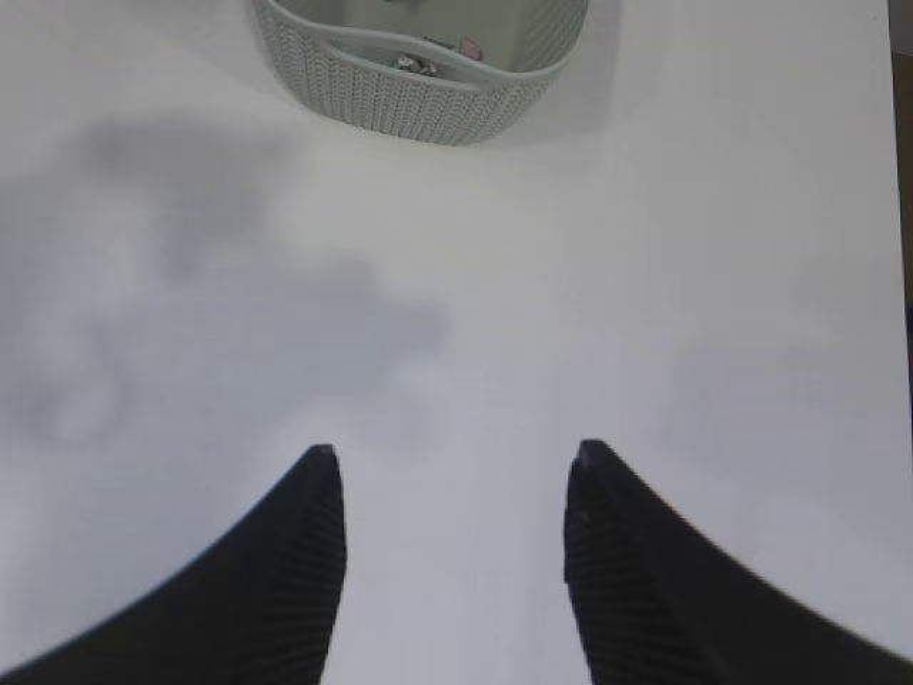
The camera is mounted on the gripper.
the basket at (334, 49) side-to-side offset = 1.7 inches left
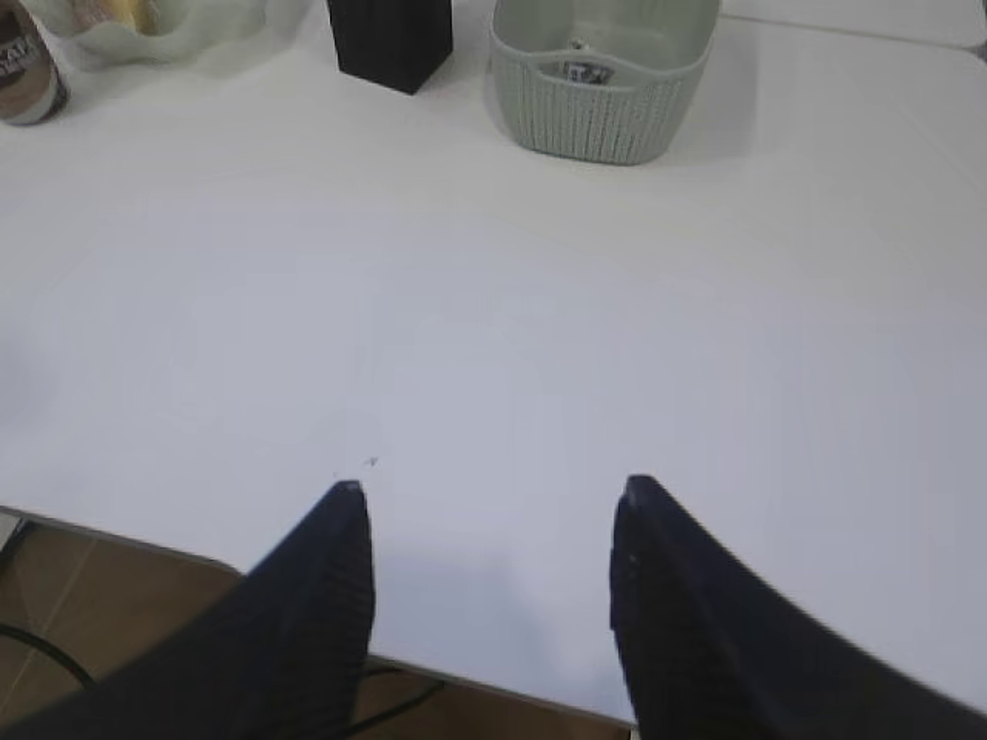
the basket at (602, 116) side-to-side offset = 3.4 inches right
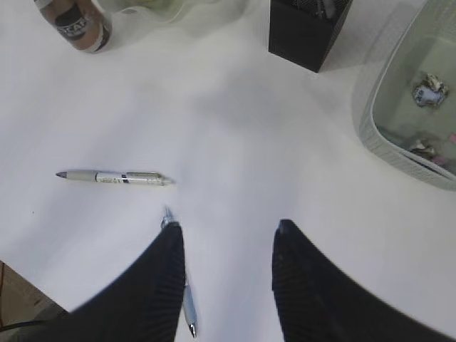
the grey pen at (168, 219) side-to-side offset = 2.6 inches left
